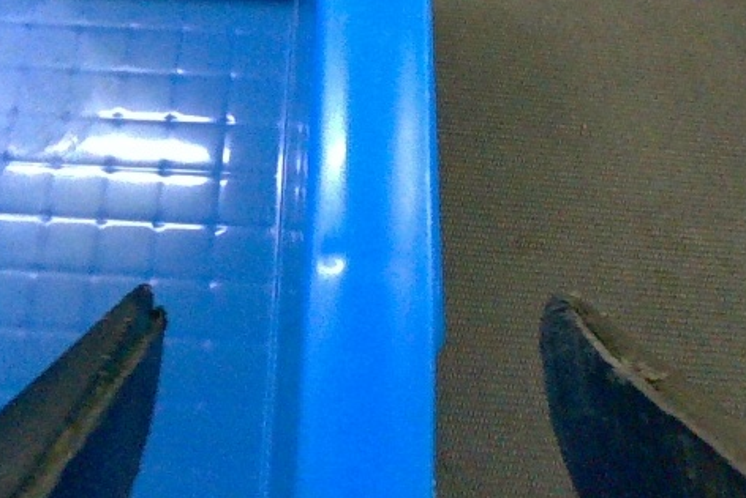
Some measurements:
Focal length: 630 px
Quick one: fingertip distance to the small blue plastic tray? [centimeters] Right now, the small blue plastic tray is 20.1 cm from the gripper tips.
